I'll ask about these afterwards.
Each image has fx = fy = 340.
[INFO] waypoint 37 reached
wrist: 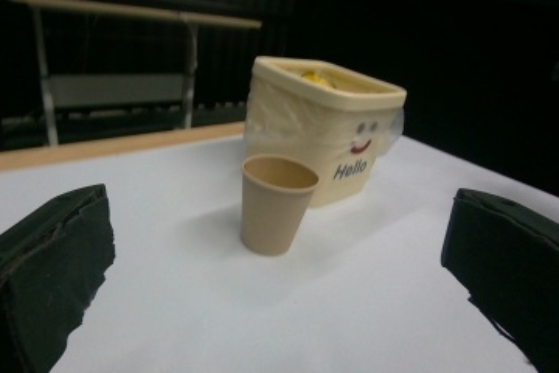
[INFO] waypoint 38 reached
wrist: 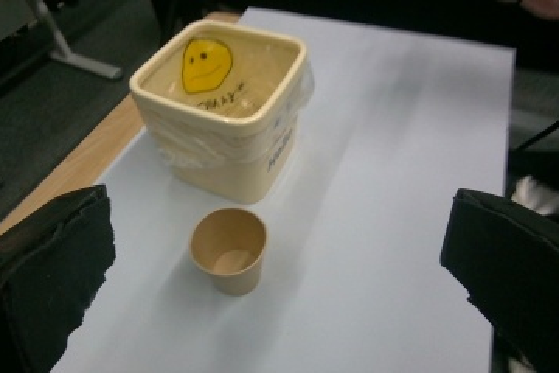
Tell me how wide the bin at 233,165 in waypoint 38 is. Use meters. I'd say 0.197 m.
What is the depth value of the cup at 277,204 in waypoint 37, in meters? About 0.297 m.
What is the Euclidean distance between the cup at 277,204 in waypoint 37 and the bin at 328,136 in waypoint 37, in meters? 0.123 m or so.
